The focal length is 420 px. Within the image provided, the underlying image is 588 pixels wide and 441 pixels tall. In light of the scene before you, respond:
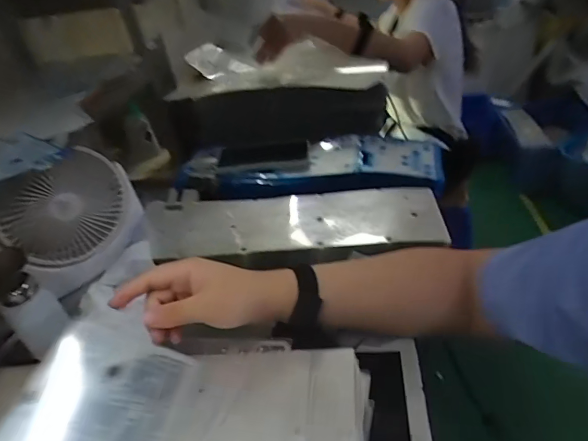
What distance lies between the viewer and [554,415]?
21.71 inches

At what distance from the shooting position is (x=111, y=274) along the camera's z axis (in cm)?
60.2

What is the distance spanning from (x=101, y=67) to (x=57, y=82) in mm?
97

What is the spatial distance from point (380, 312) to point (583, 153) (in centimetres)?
224.6

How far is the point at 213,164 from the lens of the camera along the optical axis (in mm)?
744

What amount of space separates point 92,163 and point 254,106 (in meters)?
0.354

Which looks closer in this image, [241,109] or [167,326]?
[167,326]

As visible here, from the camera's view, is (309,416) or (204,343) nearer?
(309,416)

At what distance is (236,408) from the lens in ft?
1.188

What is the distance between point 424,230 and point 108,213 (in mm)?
460

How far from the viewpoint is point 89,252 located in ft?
2.027

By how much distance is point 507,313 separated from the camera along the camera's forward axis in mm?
390

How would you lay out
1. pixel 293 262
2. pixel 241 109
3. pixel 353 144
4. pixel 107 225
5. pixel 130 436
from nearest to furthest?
pixel 130 436
pixel 293 262
pixel 107 225
pixel 353 144
pixel 241 109

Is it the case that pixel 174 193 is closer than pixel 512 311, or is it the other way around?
pixel 512 311

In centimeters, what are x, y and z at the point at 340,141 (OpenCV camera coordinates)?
(8.2, -14.1, 74.3)

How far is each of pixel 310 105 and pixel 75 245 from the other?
1.613 feet

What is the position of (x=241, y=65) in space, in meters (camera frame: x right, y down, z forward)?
(-0.122, -0.362, 0.970)

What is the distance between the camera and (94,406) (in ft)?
1.112

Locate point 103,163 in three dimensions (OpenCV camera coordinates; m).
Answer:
(-0.272, -0.081, 0.595)

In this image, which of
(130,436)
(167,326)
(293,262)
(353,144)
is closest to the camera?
(130,436)

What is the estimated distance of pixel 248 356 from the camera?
408mm

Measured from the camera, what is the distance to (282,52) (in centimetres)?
89.6

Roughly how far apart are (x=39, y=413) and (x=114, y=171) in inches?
14.43
